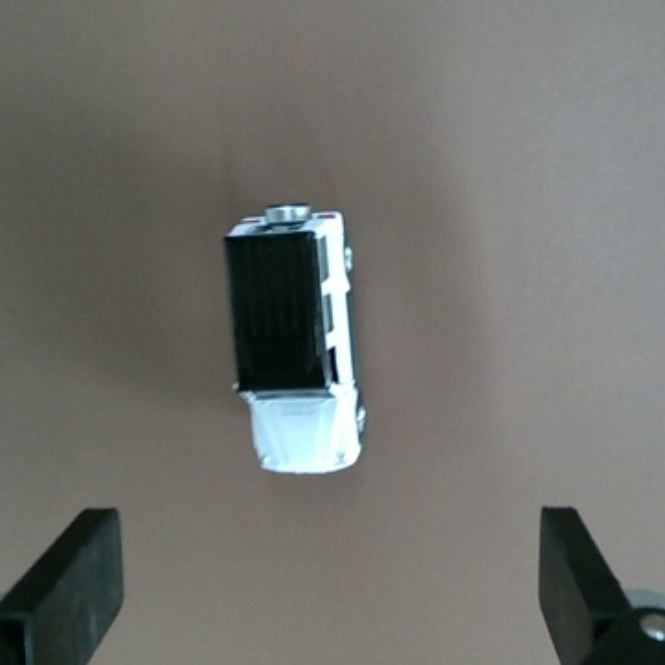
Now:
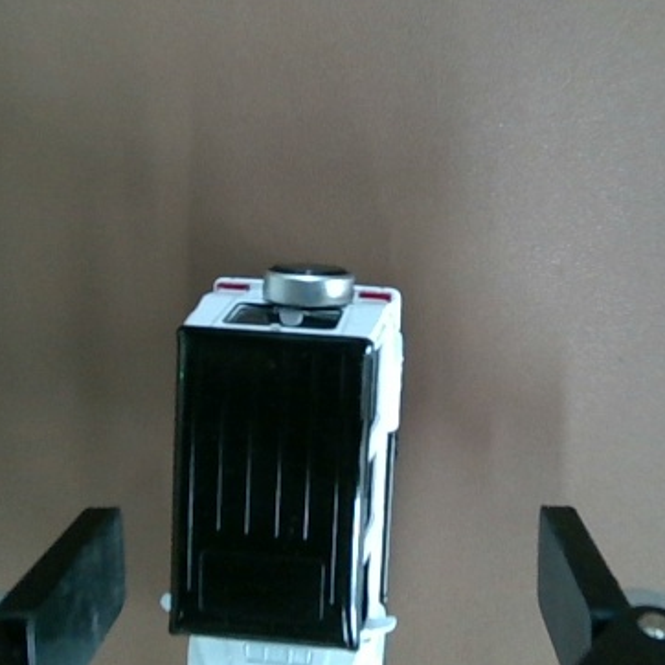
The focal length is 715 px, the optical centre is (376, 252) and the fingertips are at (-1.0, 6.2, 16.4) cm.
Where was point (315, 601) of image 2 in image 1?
[305, 364]
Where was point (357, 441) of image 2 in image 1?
[314, 278]
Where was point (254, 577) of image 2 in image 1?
[275, 355]
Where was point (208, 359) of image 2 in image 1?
[238, 250]
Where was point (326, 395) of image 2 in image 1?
[296, 262]
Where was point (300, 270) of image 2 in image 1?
[282, 205]
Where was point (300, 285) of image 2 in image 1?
[282, 212]
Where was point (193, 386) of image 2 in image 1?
[233, 265]
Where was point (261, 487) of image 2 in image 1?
[272, 309]
